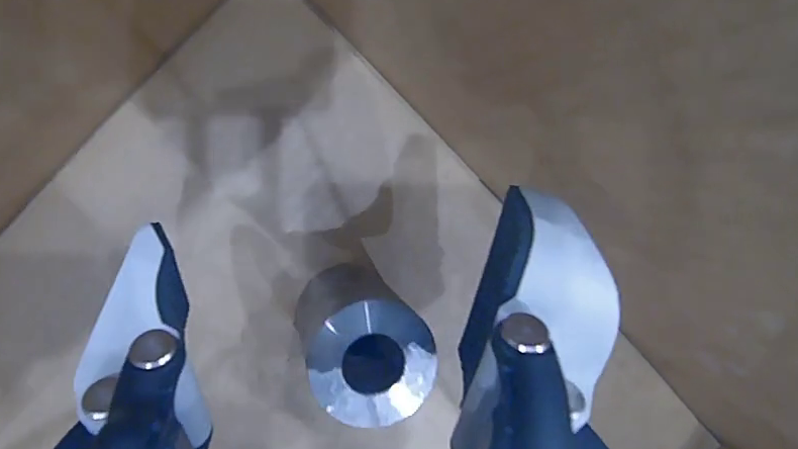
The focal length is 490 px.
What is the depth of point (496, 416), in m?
0.08
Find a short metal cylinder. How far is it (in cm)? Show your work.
Pixel: (369, 351)
Opposite edges: (305, 359), (429, 329)
Apparent span = √((429 − 305)² + (359 − 329)²) = 128 px
Real span ≈ 3.6 cm
Distance from the camera = focal length × real span / apparent span = 490 × 3.6 / 128 = 13.8 cm
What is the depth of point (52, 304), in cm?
17.6
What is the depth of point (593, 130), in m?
0.10
